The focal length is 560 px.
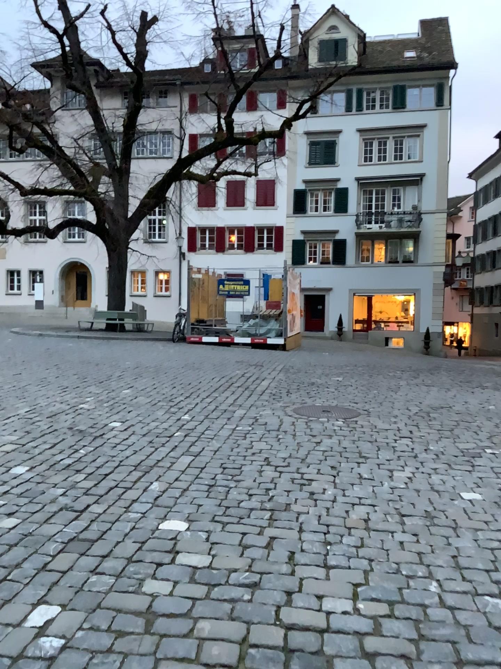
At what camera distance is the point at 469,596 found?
2.56m

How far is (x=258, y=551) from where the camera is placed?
9.57 ft

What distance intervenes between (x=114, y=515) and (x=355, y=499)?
1.56 m

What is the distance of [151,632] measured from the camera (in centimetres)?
221

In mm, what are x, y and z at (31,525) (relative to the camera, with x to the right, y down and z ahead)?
(-1249, 1132, 3180)

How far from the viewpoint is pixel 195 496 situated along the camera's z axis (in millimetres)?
3703

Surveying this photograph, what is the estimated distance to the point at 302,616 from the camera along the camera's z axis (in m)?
2.35

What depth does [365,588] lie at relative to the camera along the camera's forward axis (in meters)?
2.60

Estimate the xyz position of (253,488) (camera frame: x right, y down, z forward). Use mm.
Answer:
(26, 1126, 3879)

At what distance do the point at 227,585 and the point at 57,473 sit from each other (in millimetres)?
1967

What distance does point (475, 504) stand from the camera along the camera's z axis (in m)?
3.69

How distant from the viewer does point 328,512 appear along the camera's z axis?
137 inches

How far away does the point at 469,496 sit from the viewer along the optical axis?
381 cm

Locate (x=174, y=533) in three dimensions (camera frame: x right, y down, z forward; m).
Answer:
(-0.42, 1.16, 3.12)

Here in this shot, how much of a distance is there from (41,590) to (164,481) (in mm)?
1513
